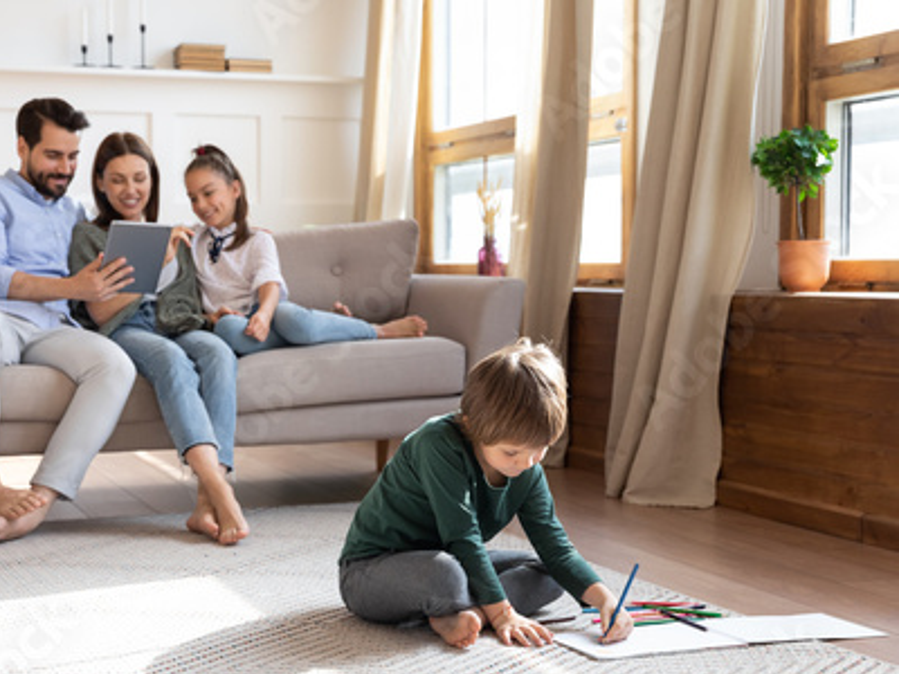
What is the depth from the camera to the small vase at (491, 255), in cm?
438.3
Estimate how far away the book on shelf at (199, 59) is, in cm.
535.9
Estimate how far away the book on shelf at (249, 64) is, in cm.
541.0
